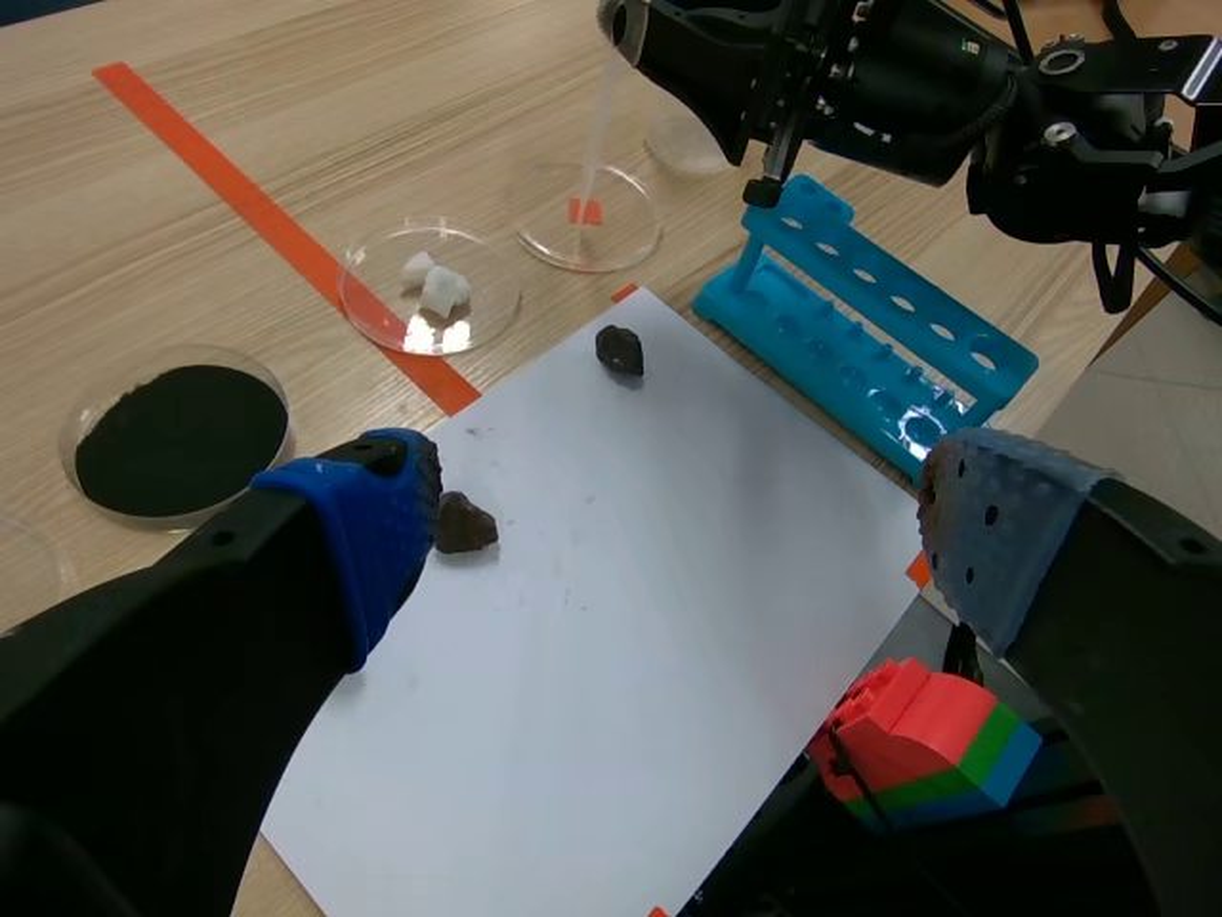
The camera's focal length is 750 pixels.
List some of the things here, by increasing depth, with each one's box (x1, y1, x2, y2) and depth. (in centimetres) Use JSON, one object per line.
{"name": "petri dish", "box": [0, 510, 71, 632], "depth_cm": 28.5}
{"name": "colorful toy block", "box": [810, 659, 1041, 829], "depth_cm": 28.7}
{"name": "white paper sheet", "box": [263, 290, 918, 917], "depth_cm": 29.1}
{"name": "dark rock", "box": [433, 491, 498, 554], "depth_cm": 30.7}
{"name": "black powder", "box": [74, 365, 288, 518], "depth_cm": 32.1}
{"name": "blue test tube rack", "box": [695, 176, 1039, 481], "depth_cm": 33.1}
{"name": "orange tape strip", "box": [905, 552, 932, 588], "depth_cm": 35.2}
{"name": "orange tape strip", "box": [94, 63, 479, 415], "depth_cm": 36.3}
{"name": "dark rock", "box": [596, 325, 643, 376], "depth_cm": 37.3}
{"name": "white chunk", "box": [420, 266, 472, 319], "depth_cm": 37.8}
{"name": "petri dish", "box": [338, 218, 521, 355], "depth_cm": 38.1}
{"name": "white chunk", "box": [399, 250, 433, 292], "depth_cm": 38.2}
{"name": "petri dish", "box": [512, 162, 661, 273], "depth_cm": 44.1}
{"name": "orange tape strip", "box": [569, 197, 603, 227], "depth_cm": 44.4}
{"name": "petri dish", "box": [645, 94, 733, 178], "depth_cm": 47.0}

